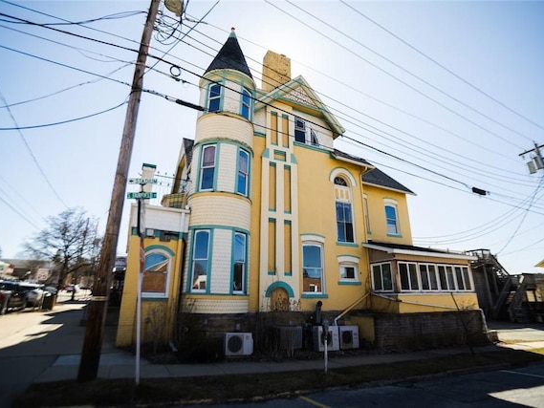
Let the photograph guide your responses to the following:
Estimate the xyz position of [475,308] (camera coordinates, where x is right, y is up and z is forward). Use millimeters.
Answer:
(11479, -5859, 16006)

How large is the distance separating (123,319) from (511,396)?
1240 cm

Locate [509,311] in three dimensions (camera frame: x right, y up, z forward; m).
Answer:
(21.02, -9.47, 25.20)

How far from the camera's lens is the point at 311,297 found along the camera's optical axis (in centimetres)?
1425

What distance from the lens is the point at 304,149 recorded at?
16.7m

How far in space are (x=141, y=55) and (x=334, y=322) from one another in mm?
13110

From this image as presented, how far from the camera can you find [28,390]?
5552 millimetres

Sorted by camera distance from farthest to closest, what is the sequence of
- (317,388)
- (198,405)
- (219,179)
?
(219,179)
(317,388)
(198,405)

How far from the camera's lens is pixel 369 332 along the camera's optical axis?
13242 mm

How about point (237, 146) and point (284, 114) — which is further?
point (284, 114)

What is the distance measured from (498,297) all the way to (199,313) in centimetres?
2879

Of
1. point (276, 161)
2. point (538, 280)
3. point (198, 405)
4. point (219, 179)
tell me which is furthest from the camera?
point (538, 280)

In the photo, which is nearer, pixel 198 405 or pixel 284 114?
pixel 198 405

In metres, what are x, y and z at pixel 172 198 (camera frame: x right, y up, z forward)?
(-5.43, 0.33, 15.34)

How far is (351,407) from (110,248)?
6609 millimetres

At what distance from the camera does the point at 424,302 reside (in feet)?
48.0

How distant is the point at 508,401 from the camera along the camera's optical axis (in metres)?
6.86

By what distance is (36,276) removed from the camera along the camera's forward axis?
1129 inches

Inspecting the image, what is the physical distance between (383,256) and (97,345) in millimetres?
13632

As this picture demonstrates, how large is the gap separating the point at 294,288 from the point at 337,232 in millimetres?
4282

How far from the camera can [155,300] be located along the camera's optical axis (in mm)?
11471

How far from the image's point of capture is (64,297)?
141ft

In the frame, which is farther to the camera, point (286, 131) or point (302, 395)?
point (286, 131)
